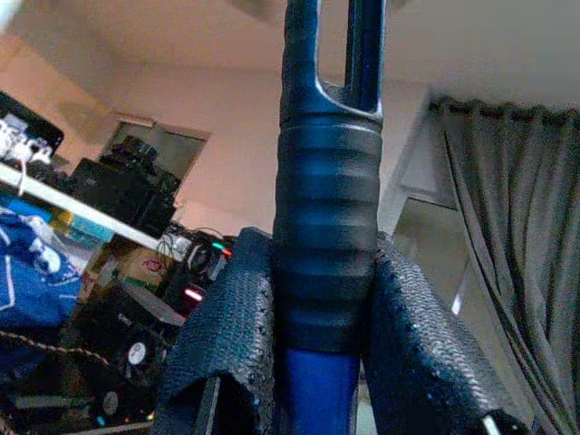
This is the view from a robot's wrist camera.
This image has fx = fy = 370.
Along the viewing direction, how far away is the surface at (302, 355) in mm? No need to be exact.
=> 76
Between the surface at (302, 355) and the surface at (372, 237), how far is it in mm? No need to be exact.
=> 29
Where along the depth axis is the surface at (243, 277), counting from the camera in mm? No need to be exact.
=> 71
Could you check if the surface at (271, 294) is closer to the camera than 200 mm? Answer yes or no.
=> yes
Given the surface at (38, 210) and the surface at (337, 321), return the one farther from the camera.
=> surface at (38, 210)
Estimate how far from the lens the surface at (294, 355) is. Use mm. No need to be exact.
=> 77
